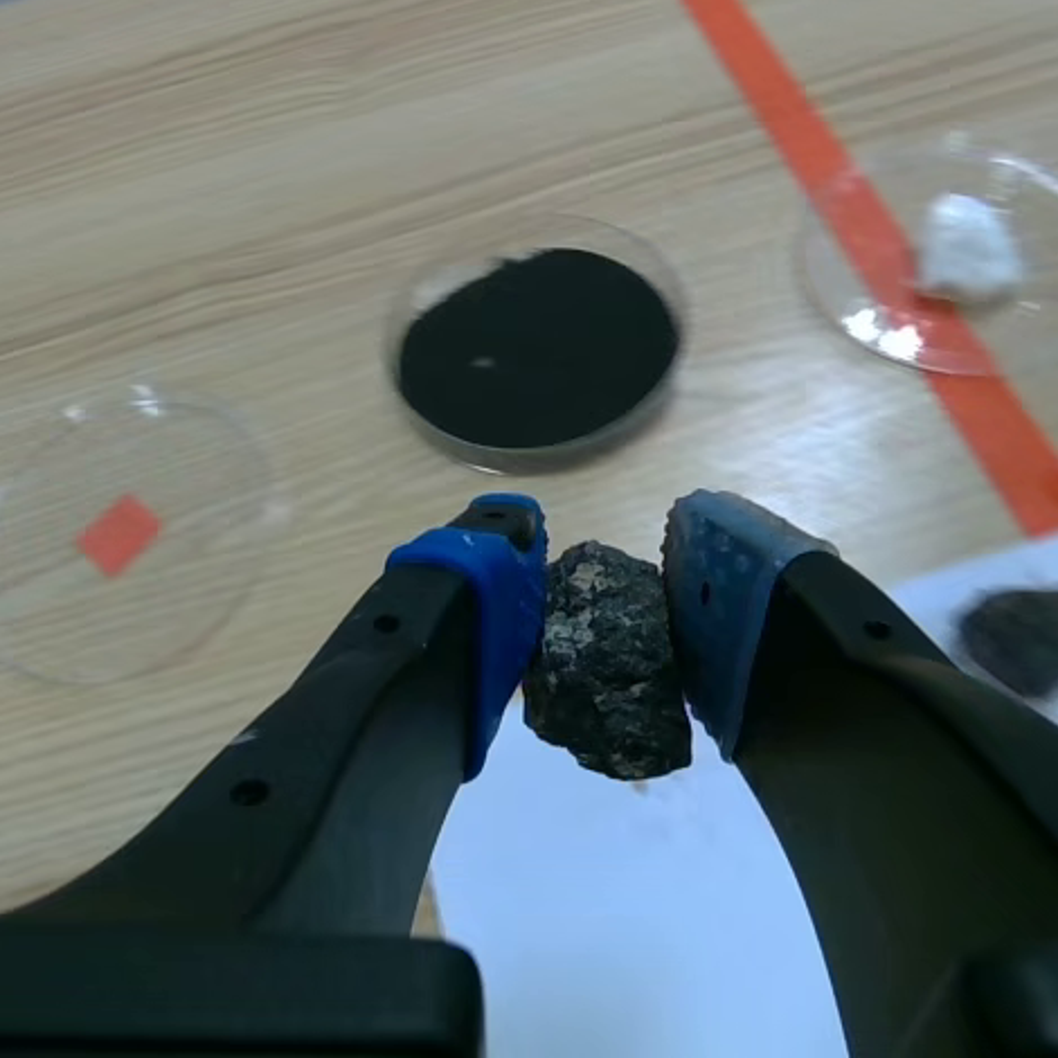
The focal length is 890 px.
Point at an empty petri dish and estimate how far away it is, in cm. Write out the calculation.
Position in the image: (120, 534)
Opposite edges: (0, 659), (236, 423)
Size in the image = √((236 − 0)² + (659 − 423)²) = 334 px
Actual size ≈ 9.1 cm
Distance = focal length × actual size ÷ size in the image = 890 × 9.1 ÷ 334 = 24.2 cm
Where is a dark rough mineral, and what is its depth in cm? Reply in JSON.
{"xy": [608, 665], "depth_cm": 13.5}
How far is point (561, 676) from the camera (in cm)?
13.6
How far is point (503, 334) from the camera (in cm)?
26.4
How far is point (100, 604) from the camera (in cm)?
24.1
